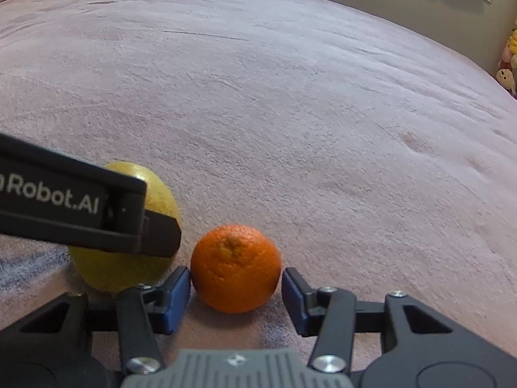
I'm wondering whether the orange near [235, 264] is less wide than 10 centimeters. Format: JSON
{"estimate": true}
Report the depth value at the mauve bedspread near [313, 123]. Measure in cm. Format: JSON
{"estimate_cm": 30.6}
